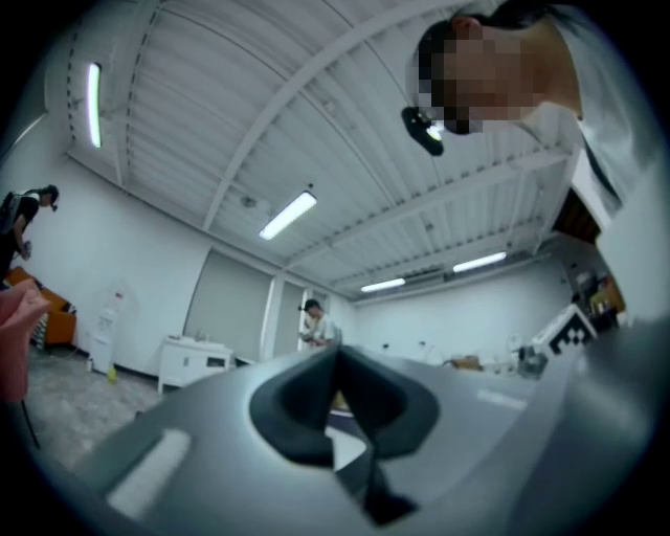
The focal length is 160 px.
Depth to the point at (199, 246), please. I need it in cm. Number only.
239.7
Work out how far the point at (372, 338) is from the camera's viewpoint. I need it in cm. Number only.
472.5
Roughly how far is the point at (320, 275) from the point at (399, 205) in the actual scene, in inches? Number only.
116.4
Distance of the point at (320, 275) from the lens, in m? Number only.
4.461
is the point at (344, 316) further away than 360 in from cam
No.
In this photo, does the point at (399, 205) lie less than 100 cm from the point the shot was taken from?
No.
